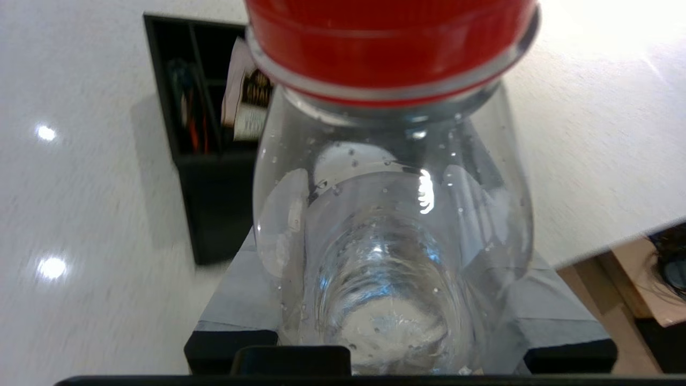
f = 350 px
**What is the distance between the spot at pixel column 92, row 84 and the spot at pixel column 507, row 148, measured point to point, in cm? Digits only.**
51.7

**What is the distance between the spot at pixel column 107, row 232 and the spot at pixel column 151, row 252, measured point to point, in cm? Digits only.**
4.6

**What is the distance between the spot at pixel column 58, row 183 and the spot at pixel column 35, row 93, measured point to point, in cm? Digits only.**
11.9

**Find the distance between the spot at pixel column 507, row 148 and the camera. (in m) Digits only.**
0.469

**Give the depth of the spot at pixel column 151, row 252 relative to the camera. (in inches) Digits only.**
12.9

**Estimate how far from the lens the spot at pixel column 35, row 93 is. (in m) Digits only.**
0.376

